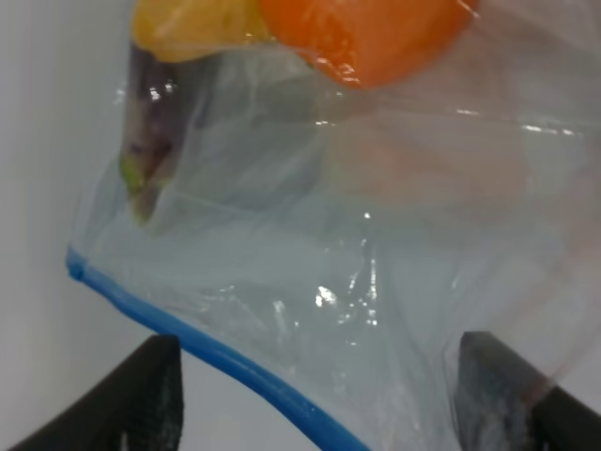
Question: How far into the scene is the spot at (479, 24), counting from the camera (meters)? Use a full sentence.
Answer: The spot at (479, 24) appears at a camera distance of 0.184 m.

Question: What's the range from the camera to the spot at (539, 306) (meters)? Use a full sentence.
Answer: The spot at (539, 306) is at a depth of 0.169 m.

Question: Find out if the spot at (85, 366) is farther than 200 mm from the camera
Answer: yes

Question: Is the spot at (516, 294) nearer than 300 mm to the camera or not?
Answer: yes

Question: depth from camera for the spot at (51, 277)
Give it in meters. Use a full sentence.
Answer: The spot at (51, 277) lies at roughly 0.377 m from the camera.

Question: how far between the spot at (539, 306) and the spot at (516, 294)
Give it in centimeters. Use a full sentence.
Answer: The direct distance between the spot at (539, 306) and the spot at (516, 294) works out to 0.9 cm.

